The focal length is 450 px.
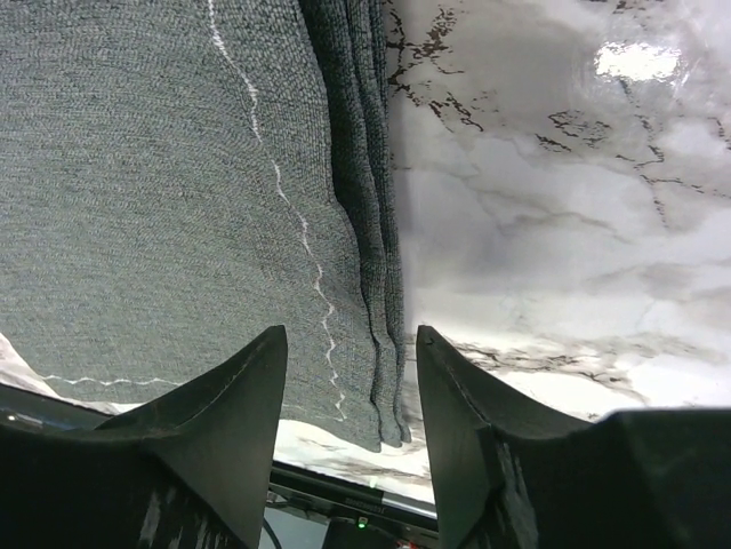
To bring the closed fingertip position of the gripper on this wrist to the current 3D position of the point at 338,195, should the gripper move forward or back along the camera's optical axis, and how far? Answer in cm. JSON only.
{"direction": "back", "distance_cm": 2.2}

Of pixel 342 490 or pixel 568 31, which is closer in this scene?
pixel 568 31

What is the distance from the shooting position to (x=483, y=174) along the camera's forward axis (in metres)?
0.123

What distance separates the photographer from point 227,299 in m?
0.189

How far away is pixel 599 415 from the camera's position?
0.192 metres

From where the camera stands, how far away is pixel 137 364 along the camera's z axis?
0.251m

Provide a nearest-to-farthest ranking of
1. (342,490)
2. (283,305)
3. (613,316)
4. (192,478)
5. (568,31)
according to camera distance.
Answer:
(192,478) → (568,31) → (613,316) → (283,305) → (342,490)

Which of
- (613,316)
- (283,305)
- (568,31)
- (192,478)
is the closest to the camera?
(192,478)

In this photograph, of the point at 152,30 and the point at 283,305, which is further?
the point at 283,305

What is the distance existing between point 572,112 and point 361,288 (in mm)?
83

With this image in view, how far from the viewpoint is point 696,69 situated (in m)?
0.091

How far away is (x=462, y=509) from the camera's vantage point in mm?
77

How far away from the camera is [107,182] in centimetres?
15.9

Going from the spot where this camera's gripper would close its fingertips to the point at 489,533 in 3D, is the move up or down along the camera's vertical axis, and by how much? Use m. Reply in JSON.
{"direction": "down", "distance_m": 0.019}

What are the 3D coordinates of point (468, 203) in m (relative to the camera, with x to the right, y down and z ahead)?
(0.029, -0.021, 0.131)

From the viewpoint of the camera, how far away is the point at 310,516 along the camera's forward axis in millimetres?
420

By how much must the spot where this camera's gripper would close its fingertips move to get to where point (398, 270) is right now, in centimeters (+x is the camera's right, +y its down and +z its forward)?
(1.6, -2.2, 0.4)

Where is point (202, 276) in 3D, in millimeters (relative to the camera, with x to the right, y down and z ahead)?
(-68, 0, 182)

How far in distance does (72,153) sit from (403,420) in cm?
18.7

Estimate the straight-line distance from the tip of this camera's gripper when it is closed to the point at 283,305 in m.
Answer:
0.042

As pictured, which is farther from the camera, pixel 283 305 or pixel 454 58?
pixel 283 305

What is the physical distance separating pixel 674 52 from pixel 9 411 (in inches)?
25.45

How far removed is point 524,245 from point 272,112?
82 millimetres

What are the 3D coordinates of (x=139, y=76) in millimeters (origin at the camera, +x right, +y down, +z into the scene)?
(-64, -56, 123)

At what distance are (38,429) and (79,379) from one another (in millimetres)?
321

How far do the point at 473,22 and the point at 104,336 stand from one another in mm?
234

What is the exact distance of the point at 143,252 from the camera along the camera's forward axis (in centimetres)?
18.2
